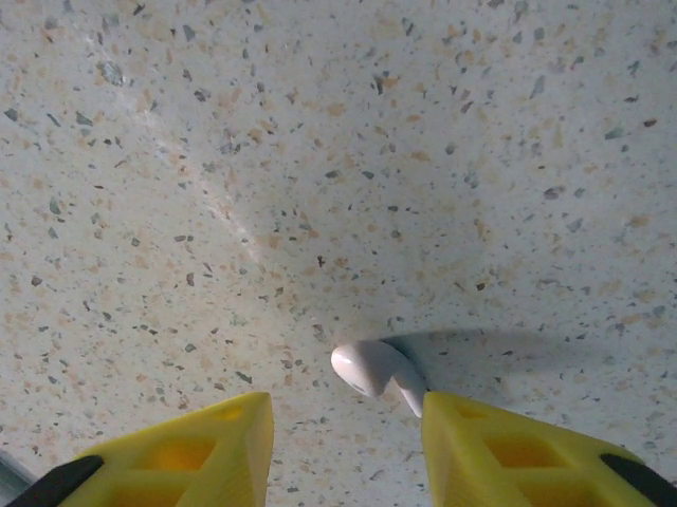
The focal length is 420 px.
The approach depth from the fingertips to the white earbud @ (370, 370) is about 1.7 cm.
